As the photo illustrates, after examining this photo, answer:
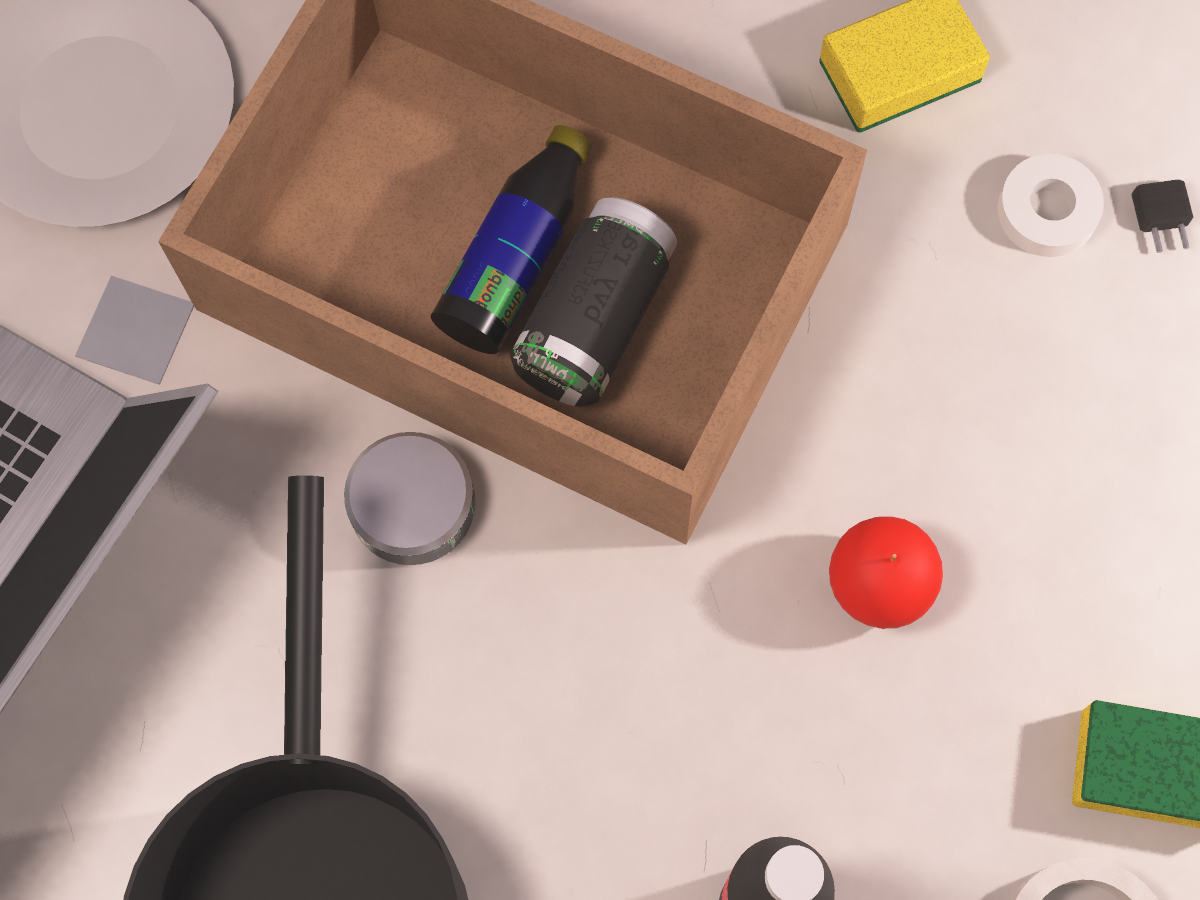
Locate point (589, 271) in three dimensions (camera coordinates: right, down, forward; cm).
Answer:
(-0.7, -11.8, 132.6)

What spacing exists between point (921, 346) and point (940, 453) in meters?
0.08

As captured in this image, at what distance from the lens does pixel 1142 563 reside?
52.52 inches

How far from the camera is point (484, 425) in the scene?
1.31 metres

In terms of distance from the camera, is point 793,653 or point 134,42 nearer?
point 793,653

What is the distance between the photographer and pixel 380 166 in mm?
1423

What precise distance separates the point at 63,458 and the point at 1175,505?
0.75 meters

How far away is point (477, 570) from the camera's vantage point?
1.34m

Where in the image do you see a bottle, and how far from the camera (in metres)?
(513,245), 1.349 metres

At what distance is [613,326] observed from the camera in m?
1.32

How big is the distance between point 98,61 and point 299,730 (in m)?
0.55

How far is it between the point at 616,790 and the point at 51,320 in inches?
20.12

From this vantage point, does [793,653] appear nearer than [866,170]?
Yes

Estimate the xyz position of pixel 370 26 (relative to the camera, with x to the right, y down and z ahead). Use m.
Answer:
(-0.165, -0.304, 1.434)

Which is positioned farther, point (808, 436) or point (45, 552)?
point (808, 436)

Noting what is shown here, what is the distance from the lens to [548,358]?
1307 mm

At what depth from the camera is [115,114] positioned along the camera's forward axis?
1.44 meters

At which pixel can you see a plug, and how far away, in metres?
[1163, 209], 1.392 metres

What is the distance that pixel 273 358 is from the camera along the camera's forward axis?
138.4 centimetres
